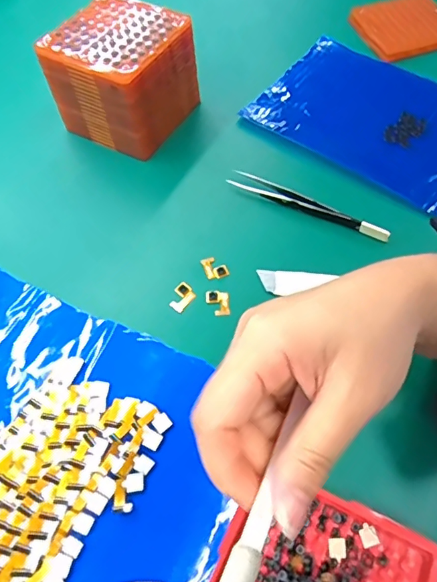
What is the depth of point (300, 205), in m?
0.352
